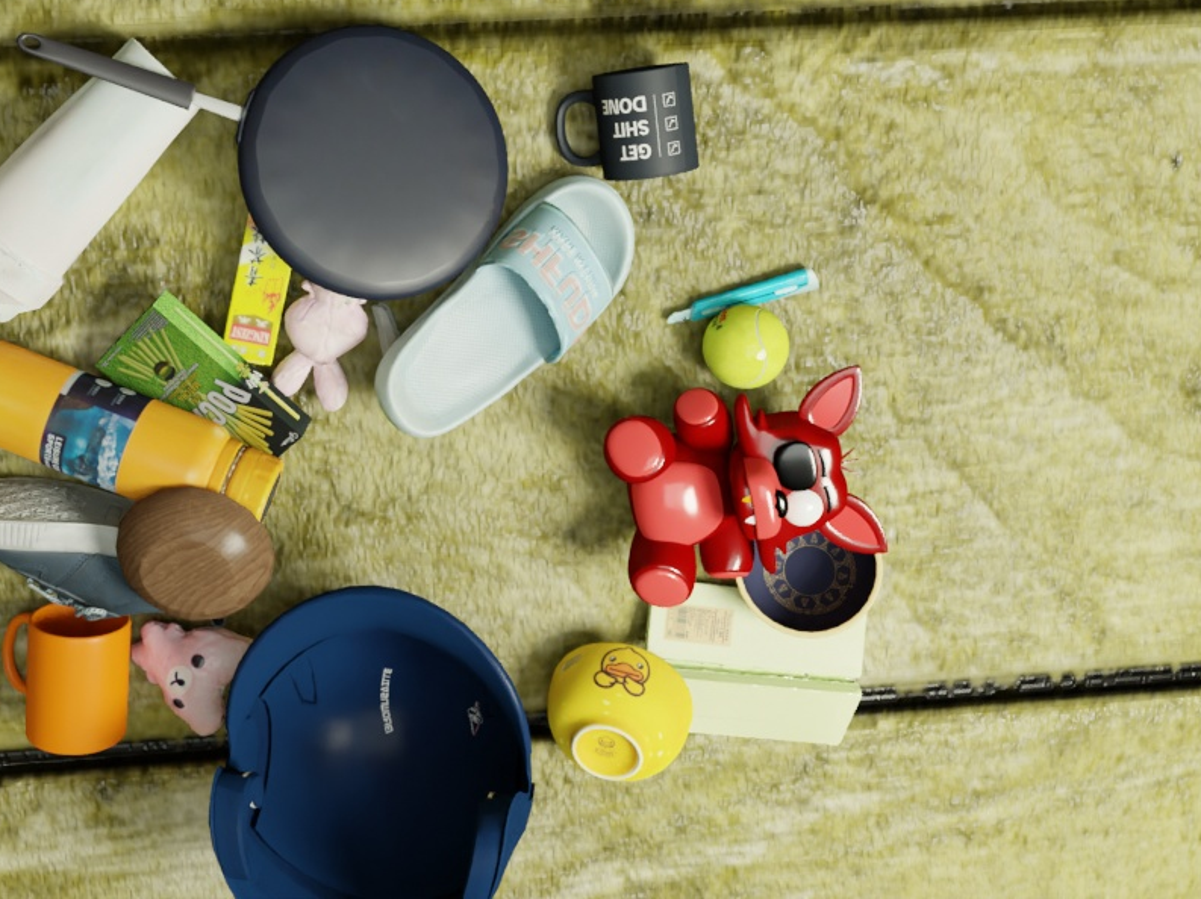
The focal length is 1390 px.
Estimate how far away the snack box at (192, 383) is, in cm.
105.6
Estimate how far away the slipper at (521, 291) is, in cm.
103.4
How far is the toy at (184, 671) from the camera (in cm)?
110.7
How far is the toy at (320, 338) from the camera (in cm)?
106.1
